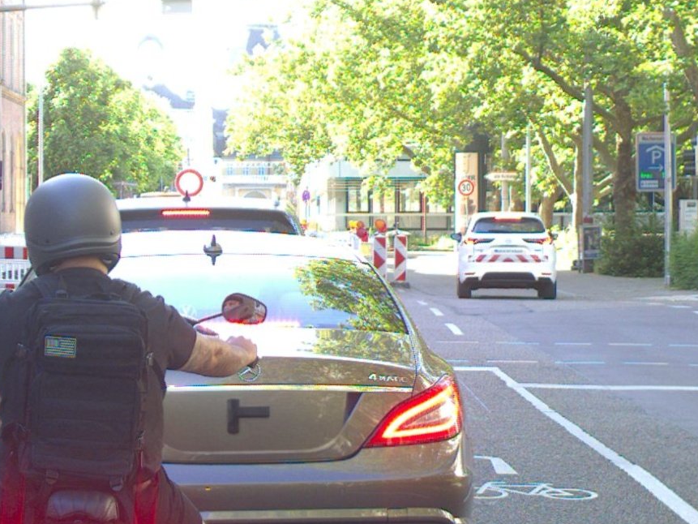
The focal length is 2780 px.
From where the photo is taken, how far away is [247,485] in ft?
31.9

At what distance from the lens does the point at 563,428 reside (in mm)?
19897

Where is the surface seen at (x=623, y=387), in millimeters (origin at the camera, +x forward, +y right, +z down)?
(24895, 2456, 1113)

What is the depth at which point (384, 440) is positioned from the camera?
970 centimetres

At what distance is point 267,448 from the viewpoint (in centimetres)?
970

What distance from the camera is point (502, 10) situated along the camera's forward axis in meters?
70.5

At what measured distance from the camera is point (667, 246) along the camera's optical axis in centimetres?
7174

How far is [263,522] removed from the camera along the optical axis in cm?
955

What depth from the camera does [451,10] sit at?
7665 cm

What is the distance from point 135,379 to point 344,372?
109 inches

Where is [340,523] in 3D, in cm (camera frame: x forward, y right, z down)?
(958, -3, 90)

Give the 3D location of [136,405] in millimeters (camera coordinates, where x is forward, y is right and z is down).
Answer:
(7081, -543, 365)

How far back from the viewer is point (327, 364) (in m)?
9.72
